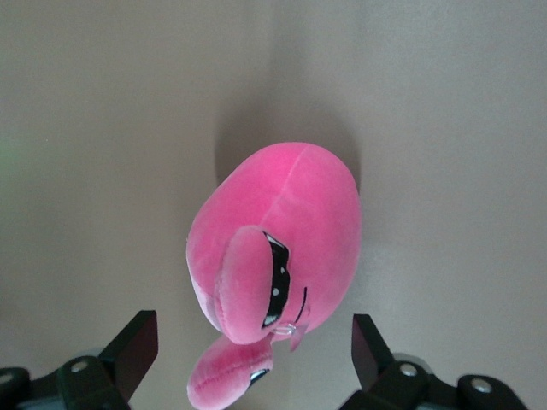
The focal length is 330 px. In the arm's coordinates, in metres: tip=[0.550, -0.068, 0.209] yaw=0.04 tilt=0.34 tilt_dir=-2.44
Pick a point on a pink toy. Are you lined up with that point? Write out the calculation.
Pink toy: pixel (304, 260)
Going straight down, the gripper lands at: (261, 321)
Offset right in the image ≈ 0.011 m
Offset up in the image ≈ 0.008 m
Image right, in the arm's axes = (cos(yaw), sin(yaw)) = (cos(0.04), sin(0.04)) = (0.999, 0.040)
Image up, in the arm's axes = (-sin(yaw), cos(yaw)) = (-0.040, 0.999)
Move = offset right * image right + offset up * image up = 0.011 * (0.999, 0.040) + 0.008 * (-0.040, 0.999) = (0.011, 0.008) m
New position = tip + move = (0.550, -0.068) + (0.011, 0.008) = (0.561, -0.060) m
Length of the move = sqrt(0.011^2 + 0.008^2) = 0.014 m
Lined up (within 0.02 m)? 0.014 < 0.02, so yes
